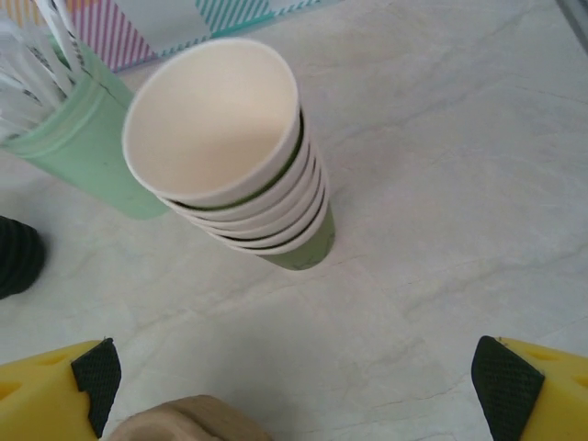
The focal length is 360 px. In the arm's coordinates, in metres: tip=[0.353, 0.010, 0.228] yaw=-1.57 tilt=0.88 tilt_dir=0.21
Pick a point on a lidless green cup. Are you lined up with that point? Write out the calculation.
Lidless green cup: at (76, 146)
Going straight down, the gripper lands at: (361, 367)
Error right in the picture ~ -0.196 m
Error up in the picture ~ 0.161 m
Picture right, in the arm's axes = (cos(yaw), sin(yaw)) = (cos(-1.57), sin(-1.57)) = (0.001, -1.000)
Picture up, in the arm's axes = (-sin(yaw), cos(yaw)) = (1.000, 0.001)
Move = error right * picture right + error up * picture up = -0.196 * (0.001, -1.000) + 0.161 * (1.000, 0.001) = (0.161, 0.196) m
Target = tip + move = (0.353, 0.010) + (0.161, 0.196) = (0.514, 0.206) m
Distance to move = sqrt(0.161**2 + 0.196**2) = 0.254 m
Lined up (within 0.02 m)? 0.254 >= 0.02, so no
